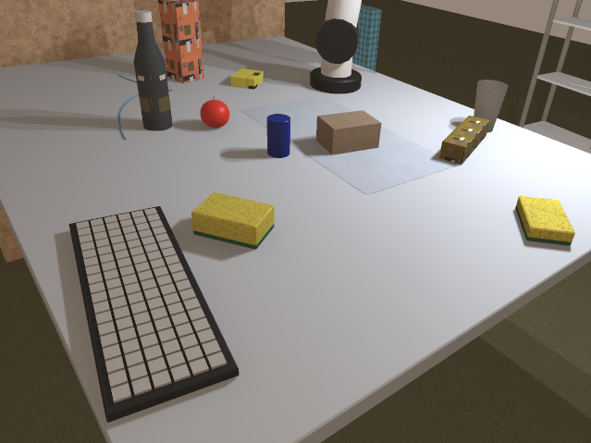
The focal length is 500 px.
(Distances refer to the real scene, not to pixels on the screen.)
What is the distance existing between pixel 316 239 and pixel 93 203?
366 millimetres

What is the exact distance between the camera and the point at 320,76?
1.332 m

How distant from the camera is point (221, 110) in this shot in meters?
1.069

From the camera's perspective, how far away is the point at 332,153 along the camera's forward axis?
0.997 meters

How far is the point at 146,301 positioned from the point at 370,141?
0.587 m

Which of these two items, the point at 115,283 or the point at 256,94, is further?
the point at 256,94

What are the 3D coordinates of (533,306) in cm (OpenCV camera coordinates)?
(74.3, 26.6, 152.2)

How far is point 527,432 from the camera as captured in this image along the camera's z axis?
115.1 cm

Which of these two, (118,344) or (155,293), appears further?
(155,293)

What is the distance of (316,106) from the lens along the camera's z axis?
1.233 meters

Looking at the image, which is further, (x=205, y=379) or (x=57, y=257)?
(x=57, y=257)

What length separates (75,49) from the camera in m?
1.497

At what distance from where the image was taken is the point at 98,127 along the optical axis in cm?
108.7

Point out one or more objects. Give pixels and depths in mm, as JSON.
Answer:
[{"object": "cylinder", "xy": [278, 135], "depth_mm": 957}, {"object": "sponge", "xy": [233, 220], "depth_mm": 717}, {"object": "bottle", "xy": [151, 77], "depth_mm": 1018}, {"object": "cup", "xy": [489, 100], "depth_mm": 1078}]

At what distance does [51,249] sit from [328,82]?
830mm

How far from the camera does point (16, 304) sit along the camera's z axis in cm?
150.7

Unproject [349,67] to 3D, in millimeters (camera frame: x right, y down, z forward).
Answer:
(143, -411, 1326)

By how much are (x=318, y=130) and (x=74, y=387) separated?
33.96 inches
